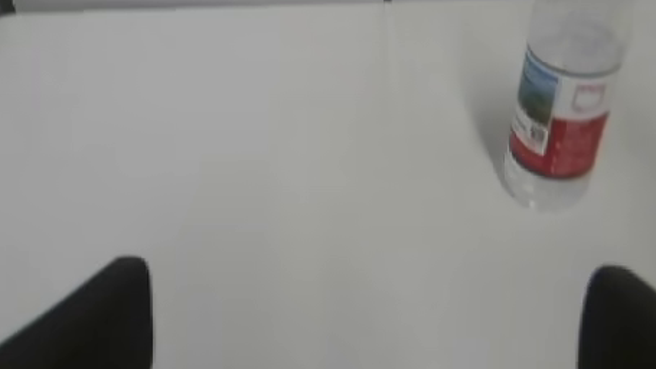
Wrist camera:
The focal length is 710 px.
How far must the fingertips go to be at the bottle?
Approximately 35.0 cm
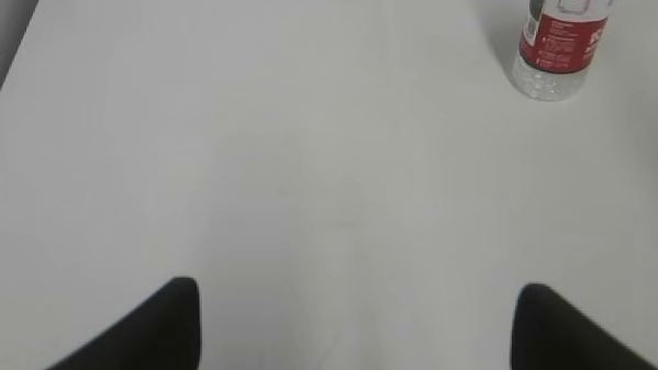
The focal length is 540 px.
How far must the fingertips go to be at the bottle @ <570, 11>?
Approximately 36.4 cm
